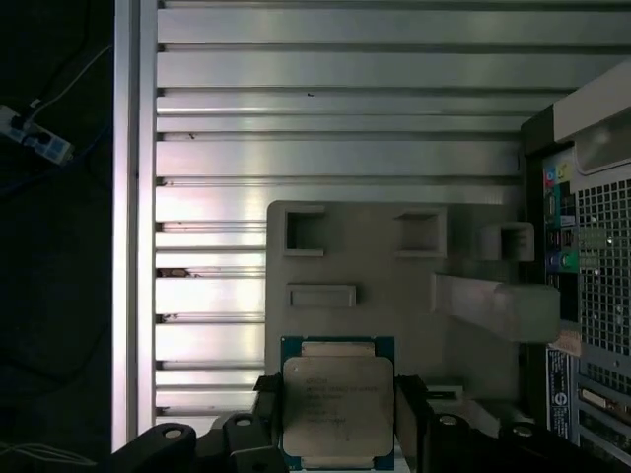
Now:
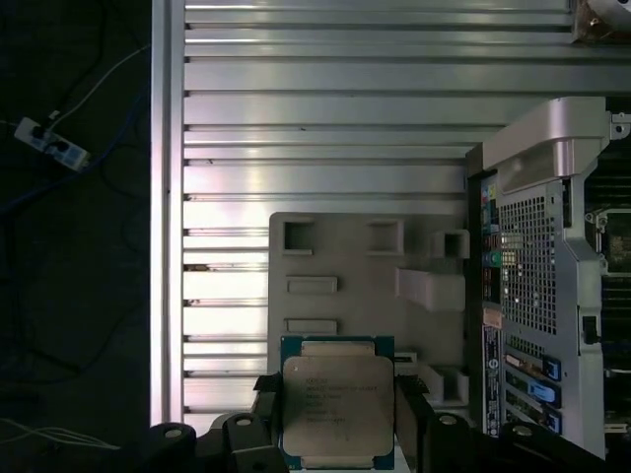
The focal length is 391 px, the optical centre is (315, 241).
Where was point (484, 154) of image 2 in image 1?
[555, 121]
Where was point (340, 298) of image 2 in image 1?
[360, 313]
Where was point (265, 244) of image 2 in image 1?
[262, 243]
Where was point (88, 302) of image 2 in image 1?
[72, 307]
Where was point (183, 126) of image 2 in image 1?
[156, 90]
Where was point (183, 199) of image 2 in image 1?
[156, 184]
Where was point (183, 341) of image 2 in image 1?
[156, 367]
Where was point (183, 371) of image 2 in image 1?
[155, 408]
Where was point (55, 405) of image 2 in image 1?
[36, 420]
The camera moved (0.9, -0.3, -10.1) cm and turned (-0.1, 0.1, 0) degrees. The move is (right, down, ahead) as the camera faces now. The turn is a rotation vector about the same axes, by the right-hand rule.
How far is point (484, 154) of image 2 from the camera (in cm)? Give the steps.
Same point in image 1: (555, 121)
Lens distortion: small
With the camera's turn undone = (555, 121) rotated by (0.1, -0.1, 0) degrees = (554, 120)
Shift in x = 554 − 484 = 70 px
Pixels from centre = 554 − 315 = 239 px
Depth = (focal length × move right − pixels from centre × move ahead) ÷ shift = (391 × 0.9 − 239 × (-10.1)) ÷ 70 = (351.9 − (-2413.9)) ÷ 70 = 2765.8 ÷ 70 = 39.5 cm
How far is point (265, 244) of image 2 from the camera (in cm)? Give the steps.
Same point in image 1: (262, 243)
Lens distortion: small
With the camera's turn undone = (262, 243) rotated by (0.1, -0.1, 0) degrees = (261, 242)
Shift in x = 261 − 265 = -4 px, too small to triangulate
Depth by eye ≈ 43.8 cm
